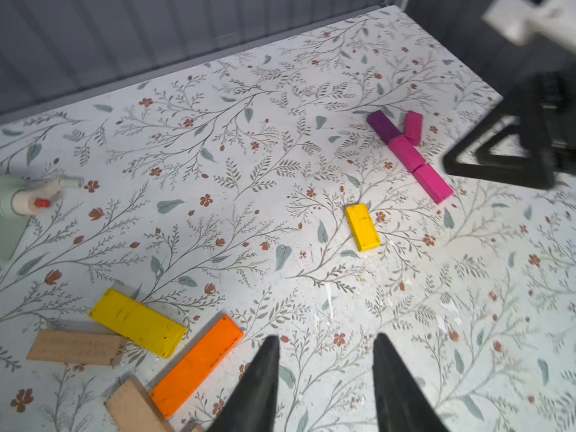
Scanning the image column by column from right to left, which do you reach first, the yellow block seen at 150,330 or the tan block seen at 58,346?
the yellow block
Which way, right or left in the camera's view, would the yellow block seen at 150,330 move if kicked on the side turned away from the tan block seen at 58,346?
left
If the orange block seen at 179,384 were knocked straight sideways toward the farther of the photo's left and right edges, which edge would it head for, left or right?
right
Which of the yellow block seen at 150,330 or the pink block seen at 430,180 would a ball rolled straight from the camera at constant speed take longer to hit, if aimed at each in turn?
the pink block
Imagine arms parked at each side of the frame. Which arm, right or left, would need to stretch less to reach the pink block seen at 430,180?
right
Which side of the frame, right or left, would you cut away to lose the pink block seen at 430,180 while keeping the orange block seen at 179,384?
right
